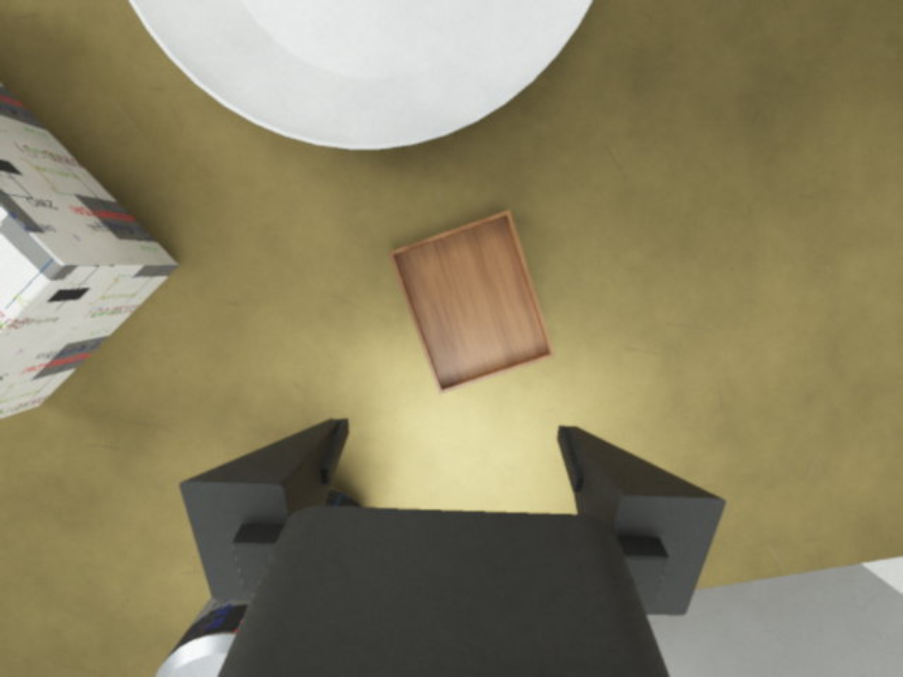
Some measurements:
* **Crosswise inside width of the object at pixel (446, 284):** 7 centimetres
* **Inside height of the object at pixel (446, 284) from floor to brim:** 1 centimetre
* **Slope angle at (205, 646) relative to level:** 45 deg
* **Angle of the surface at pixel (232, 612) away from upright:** 0 deg
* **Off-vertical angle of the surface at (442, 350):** 90 deg
